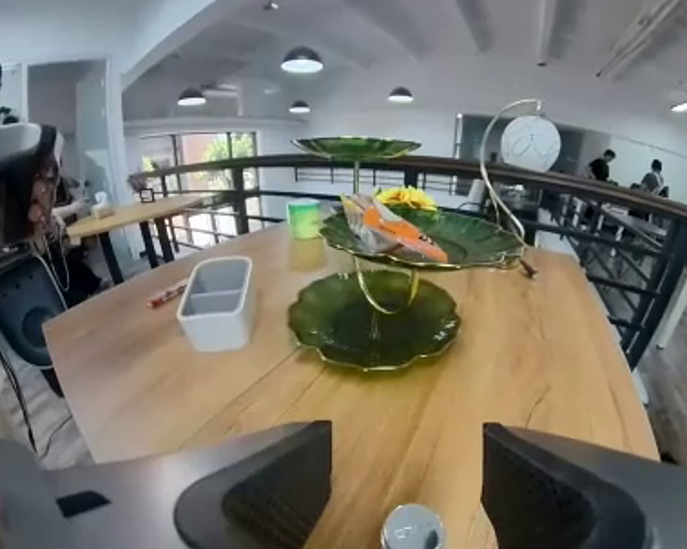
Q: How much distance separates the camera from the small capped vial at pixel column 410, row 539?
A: About 101 mm
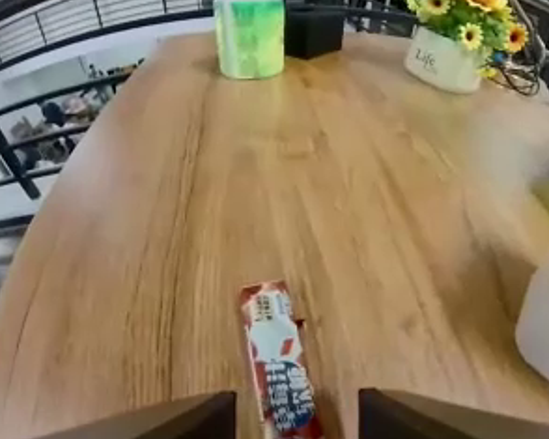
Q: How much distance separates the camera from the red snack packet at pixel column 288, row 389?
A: About 114 mm
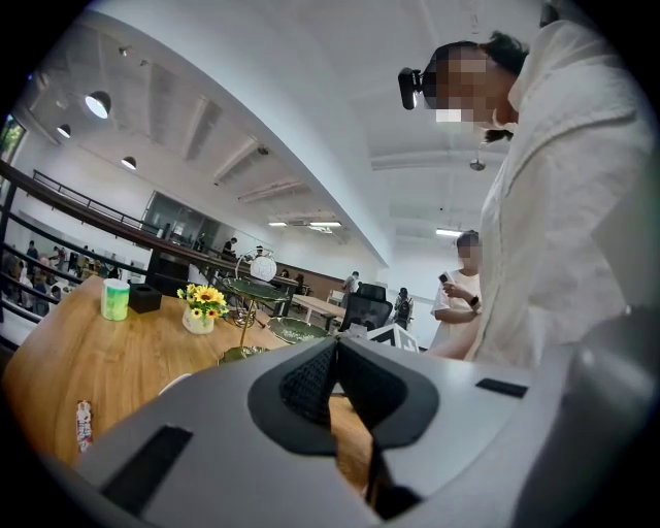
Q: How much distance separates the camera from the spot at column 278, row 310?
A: About 1694 mm
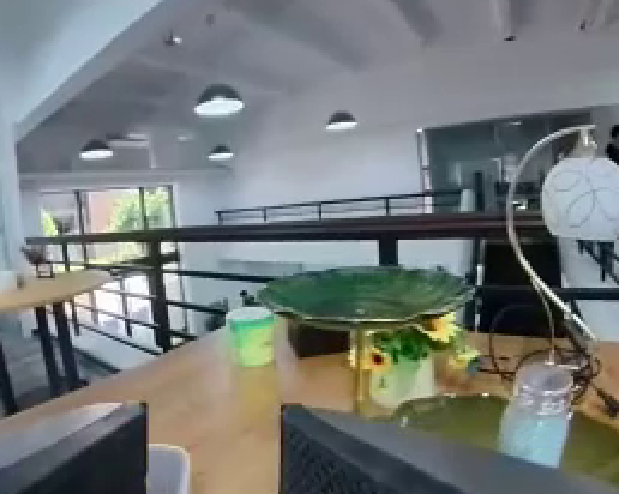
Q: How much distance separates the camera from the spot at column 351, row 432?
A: About 91 mm
